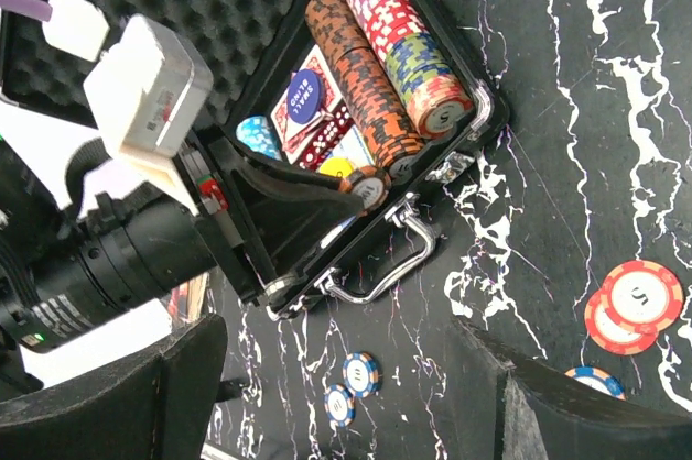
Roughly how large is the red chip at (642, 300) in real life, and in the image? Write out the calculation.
Real span ~ 4.0 cm
Edges: (642, 260), (642, 333)
Apparent span = 333 - 260 = 73 px
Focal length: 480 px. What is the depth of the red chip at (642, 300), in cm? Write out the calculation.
Depth = focal length * real span / apparent span = 480 * 4.0 / 73 = 26.3 cm
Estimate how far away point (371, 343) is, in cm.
42.2
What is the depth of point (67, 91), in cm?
44.7
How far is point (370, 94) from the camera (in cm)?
34.7
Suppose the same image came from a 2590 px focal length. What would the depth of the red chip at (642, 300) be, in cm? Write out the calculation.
Depth = focal length * real span / apparent span = 2590 * 4.0 / 73 = 141.9 cm
